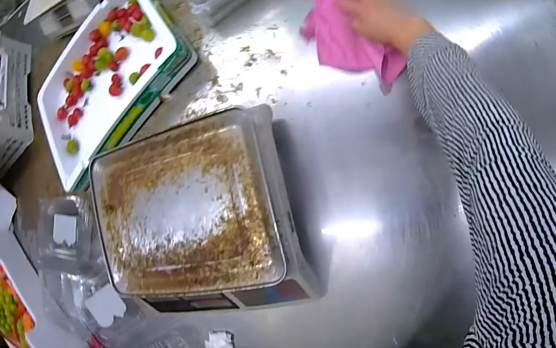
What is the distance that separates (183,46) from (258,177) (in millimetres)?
286

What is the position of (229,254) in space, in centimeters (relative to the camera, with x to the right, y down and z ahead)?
(-7.0, 11.1, 45.4)

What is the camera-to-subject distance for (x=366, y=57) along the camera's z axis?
0.49 metres

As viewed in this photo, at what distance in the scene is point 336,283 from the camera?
508mm

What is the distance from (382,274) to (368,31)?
37.2cm

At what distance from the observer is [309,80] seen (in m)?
0.53

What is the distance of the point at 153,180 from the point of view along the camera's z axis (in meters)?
0.50

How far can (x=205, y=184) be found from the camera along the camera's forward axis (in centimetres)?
46.6

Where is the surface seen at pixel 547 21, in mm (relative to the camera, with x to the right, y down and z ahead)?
(464, -264, 400)

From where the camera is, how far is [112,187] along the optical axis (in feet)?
1.73

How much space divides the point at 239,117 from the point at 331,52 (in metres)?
0.18

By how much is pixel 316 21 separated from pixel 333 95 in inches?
4.91

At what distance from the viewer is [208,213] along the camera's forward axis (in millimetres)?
464

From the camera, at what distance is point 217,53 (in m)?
0.59

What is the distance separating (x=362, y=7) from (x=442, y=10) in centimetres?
14.7

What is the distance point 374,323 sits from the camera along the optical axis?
493 millimetres

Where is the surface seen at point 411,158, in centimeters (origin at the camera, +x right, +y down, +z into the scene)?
(20.1, -2.2, 48.0)

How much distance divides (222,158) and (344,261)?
24.0 cm
